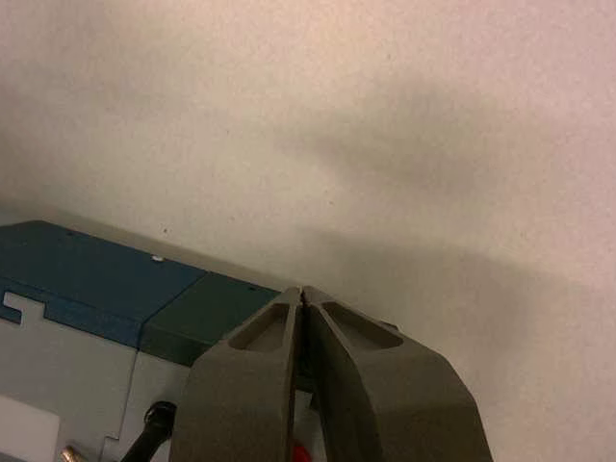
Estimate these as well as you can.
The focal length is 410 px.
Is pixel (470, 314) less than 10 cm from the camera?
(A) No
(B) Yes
(A)
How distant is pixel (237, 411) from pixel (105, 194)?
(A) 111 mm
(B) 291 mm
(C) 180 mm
(C)
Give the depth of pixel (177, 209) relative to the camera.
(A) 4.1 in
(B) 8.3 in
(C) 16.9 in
(B)
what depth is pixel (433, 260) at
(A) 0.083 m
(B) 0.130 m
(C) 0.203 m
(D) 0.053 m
(C)
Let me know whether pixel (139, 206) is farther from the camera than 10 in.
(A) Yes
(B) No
(B)
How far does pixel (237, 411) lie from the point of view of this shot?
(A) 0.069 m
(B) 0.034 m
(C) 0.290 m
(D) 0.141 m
(A)
